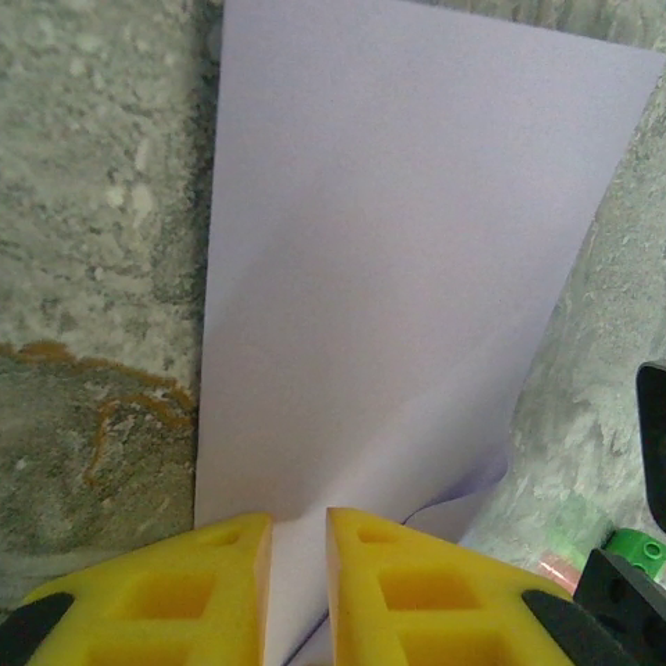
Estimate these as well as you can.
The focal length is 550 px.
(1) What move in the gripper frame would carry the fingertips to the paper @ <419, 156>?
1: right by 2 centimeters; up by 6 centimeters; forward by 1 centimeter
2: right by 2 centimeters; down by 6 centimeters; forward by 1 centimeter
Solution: 1
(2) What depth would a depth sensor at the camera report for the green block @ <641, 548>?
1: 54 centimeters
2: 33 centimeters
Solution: 2
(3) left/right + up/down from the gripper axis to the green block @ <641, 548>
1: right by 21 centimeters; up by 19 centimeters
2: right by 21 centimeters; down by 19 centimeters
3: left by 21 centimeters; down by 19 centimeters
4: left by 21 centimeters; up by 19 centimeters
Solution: 2
